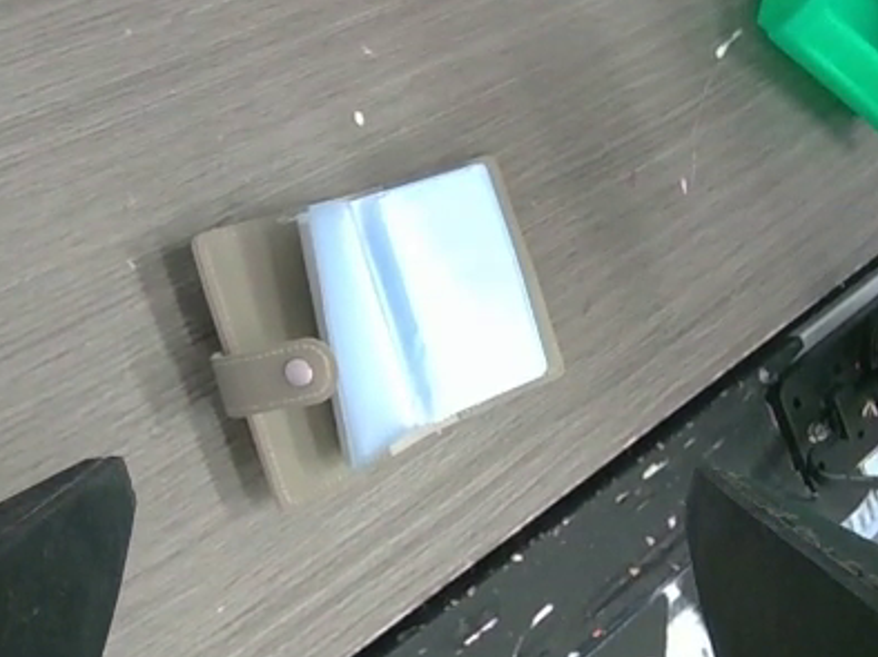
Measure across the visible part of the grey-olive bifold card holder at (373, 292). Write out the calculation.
True size: about 10.1 cm
Edges: (337, 201), (410, 444)
Apparent size = sqrt((410 - 337)^2 + (444 - 201)^2) = 254 px
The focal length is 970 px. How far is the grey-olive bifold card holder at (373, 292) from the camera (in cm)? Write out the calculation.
Depth = focal length * true size / apparent size = 970 * 10.1 / 254 = 38.6 cm
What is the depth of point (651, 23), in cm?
48.8
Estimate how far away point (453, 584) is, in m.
0.413
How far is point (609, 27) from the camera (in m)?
0.472
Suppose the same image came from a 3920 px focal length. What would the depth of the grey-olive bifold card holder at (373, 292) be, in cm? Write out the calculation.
Depth = focal length * true size / apparent size = 3920 * 10.1 / 254 = 155.9 cm
